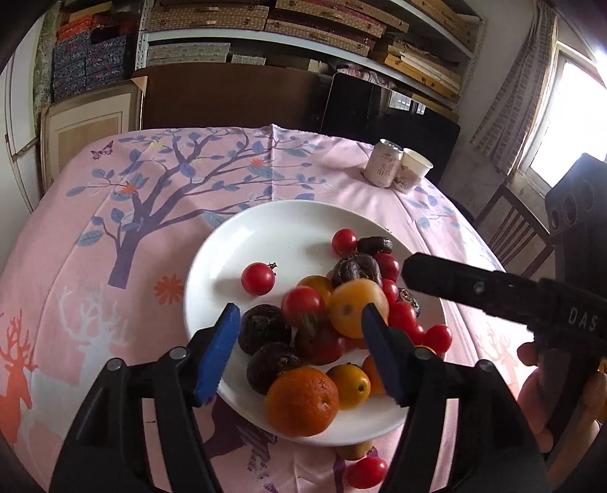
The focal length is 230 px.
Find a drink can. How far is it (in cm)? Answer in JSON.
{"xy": [382, 167], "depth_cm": 42.5}
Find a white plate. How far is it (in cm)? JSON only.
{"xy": [289, 233], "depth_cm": 26.9}
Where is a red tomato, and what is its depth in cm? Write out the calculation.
Location: (344, 242)
Opposite edges: (331, 246), (356, 237)
Size in the image = sqrt((356 - 331)^2 + (246 - 237)^2) = 27 px
Actual size: about 3.0 cm
Depth = focal length * actual size / size in the image = 230 * 3.0 / 27 = 25.6 cm
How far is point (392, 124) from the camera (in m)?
1.064
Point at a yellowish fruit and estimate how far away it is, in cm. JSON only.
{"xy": [353, 384], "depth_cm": 14.0}
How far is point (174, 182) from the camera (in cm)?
30.8
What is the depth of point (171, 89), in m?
0.746
